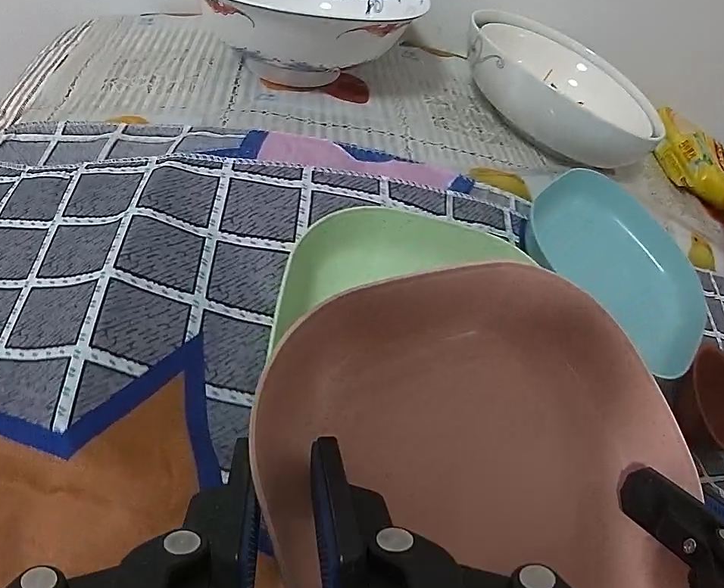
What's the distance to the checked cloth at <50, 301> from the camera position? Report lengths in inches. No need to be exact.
around 6 in

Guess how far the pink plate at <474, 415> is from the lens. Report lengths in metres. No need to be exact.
around 0.15 m

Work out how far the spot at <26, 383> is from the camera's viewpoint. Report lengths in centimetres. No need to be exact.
around 14 cm

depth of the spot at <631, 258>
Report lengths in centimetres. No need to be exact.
around 30 cm

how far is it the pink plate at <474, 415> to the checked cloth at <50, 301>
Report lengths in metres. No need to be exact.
around 0.17 m

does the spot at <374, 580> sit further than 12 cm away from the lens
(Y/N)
N

